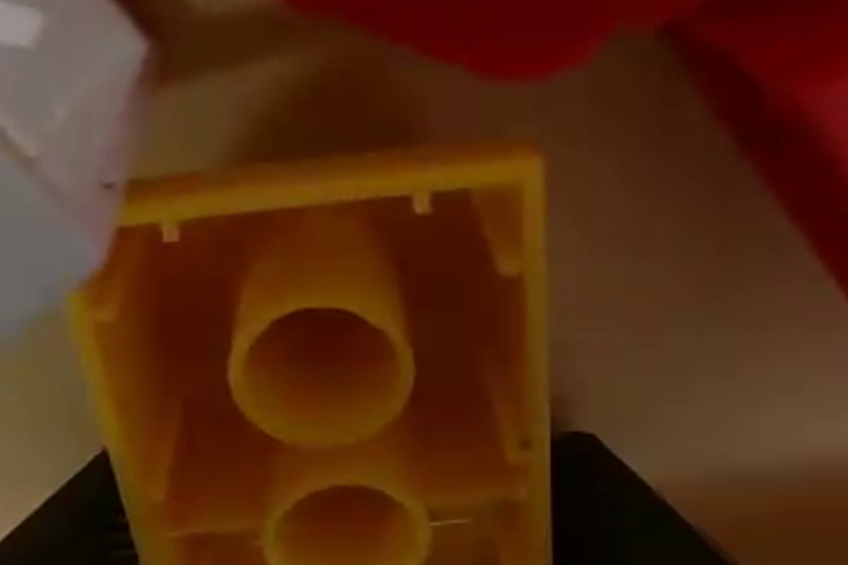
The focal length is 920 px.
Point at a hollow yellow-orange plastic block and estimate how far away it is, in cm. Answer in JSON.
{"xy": [312, 338], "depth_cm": 7.9}
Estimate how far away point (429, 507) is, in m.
0.077
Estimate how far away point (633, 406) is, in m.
0.094
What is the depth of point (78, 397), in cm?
9.1
